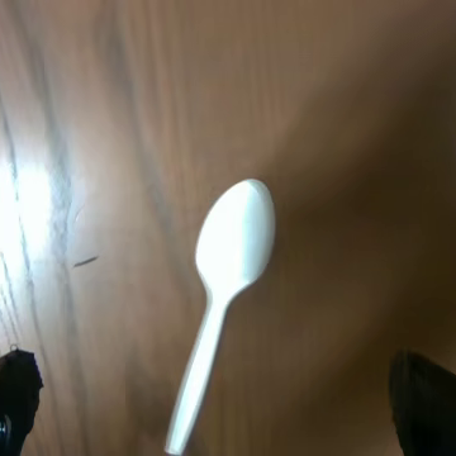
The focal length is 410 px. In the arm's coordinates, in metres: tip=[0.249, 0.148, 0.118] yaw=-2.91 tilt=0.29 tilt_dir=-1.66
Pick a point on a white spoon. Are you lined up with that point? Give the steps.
White spoon: pixel (236, 238)
Spot straight below the gripper: (185, 246)
Gap right in the image ≈ 0.027 m
Gap up in the image ≈ 0.004 m
Image right, in the arm's axes = (cos(yaw), sin(yaw)) = (cos(-2.91), sin(-2.91)) = (-0.973, -0.230)
Image up, in the arm's axes = (-sin(yaw), cos(yaw)) = (0.230, -0.973)
Move = gap right * image right + gap up * image up = 0.027 * (-0.973, -0.230) + 0.004 * (0.230, -0.973) = (-0.025, -0.010) m
New position = tip + move = (0.249, 0.148) + (-0.025, -0.010) = (0.224, 0.138) m
Distance to move = sqrt((-0.025)^2 + (-0.010)^2) = 0.027 m
Lined up (within 0.02 m)? 0.027 >= 0.02, so no
